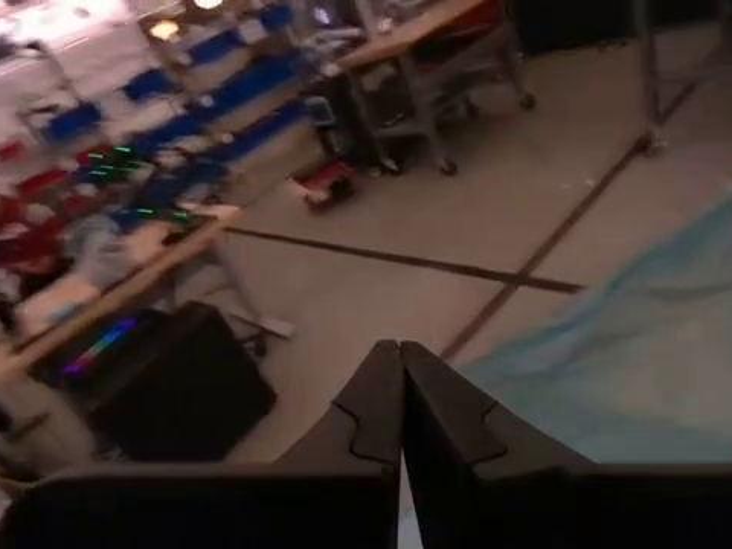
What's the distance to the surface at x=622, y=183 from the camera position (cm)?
273.7
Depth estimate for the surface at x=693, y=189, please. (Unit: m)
2.429
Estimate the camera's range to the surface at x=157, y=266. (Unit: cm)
226.7
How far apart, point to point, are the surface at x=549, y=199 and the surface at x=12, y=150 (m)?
3.657
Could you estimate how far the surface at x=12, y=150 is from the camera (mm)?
3450
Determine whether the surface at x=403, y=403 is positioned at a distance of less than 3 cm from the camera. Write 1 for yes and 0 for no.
0
